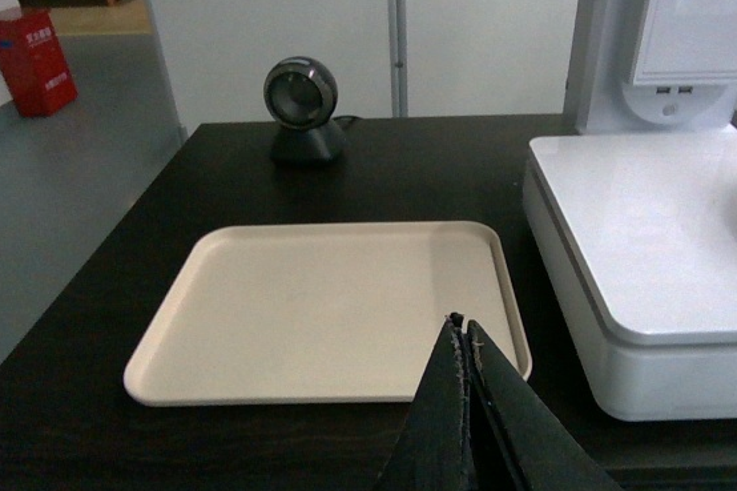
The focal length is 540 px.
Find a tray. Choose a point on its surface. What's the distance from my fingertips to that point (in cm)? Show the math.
Where the fingertips would meet: at (458, 336), depth ≈ 10.0 cm
Tray: at (276, 314), depth ≈ 46.1 cm
Forward = object depth - fingertip depth = 46.1 - 10.0 = 36.1 cm
Right of the fingertips ≈ -12.6 cm
Down from the fingertips ≈ 6.3 cm
Straight-line distance = √(forward² + right² + down²) = √(36.1² + (-12.6)² + 6.3²) = 38.8 cm
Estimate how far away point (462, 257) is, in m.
0.52
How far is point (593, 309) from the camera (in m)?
0.35
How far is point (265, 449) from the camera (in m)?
0.35
